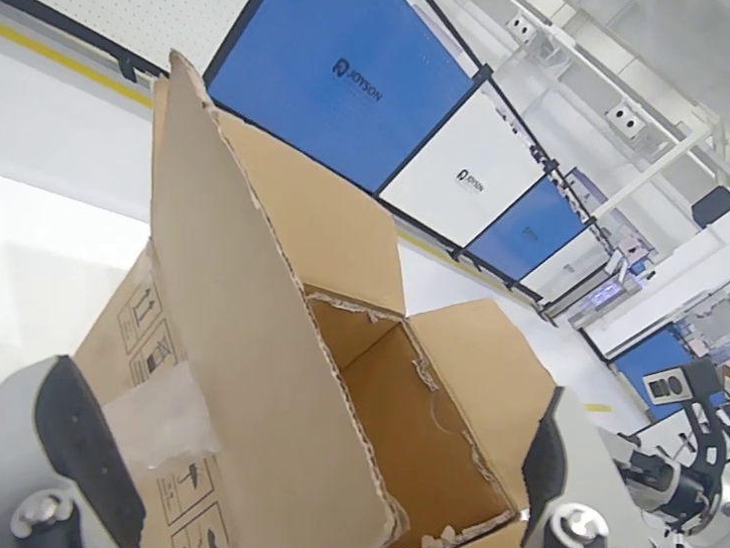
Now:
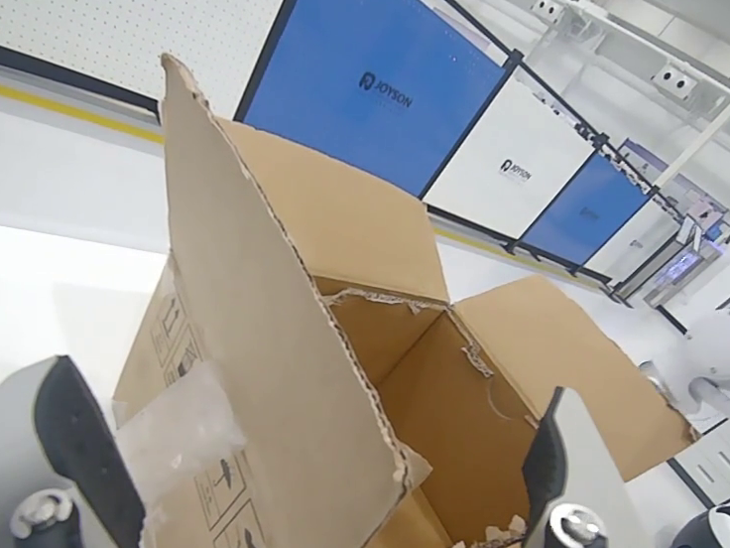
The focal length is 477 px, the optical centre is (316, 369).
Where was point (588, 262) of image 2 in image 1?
[524, 279]
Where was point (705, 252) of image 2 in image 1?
[628, 285]
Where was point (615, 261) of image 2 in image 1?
[547, 281]
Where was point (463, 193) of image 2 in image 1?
[419, 194]
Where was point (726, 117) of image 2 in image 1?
[666, 162]
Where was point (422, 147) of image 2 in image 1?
[385, 143]
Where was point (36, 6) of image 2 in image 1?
out of view
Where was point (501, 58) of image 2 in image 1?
[471, 69]
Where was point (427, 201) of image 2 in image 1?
[384, 197]
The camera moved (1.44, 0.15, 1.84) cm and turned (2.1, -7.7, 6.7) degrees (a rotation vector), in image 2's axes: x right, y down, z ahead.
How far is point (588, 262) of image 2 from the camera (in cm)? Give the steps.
Same point in image 1: (524, 279)
Lens distortion: small
With the camera's turn undone = (524, 279) rotated by (-2.1, 7.7, -6.7) degrees = (591, 262)
Shift in x = 591 − 588 = 3 px, too small to triangulate
Estimated depth ≈ 459.6 cm
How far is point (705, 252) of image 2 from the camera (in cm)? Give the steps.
Same point in image 1: (628, 285)
Lens distortion: too large to triangulate
Estimated depth ≈ 502.1 cm
